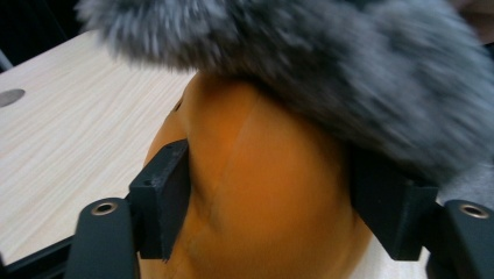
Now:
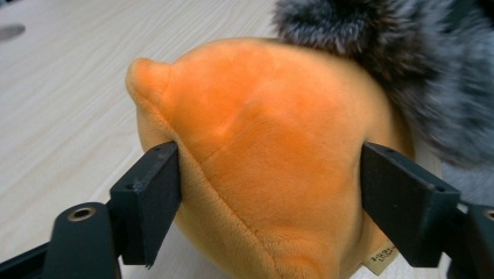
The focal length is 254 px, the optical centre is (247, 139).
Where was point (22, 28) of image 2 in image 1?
[22, 92]
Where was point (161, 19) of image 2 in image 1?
[154, 71]
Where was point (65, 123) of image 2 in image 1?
[63, 185]
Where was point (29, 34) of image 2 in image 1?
[29, 97]
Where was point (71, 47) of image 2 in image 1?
[69, 106]
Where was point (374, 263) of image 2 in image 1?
out of view
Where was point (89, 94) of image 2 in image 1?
[86, 153]
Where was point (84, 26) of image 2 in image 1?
[81, 84]
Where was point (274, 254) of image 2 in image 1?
out of view
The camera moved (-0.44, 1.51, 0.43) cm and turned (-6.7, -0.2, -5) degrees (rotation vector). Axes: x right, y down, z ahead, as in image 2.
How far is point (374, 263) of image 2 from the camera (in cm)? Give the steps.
In image 1: out of view, so can't triangulate
Depth: about 10.2 cm
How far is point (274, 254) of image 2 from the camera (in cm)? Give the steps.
In image 1: out of view, so can't triangulate
Depth: about 7.8 cm
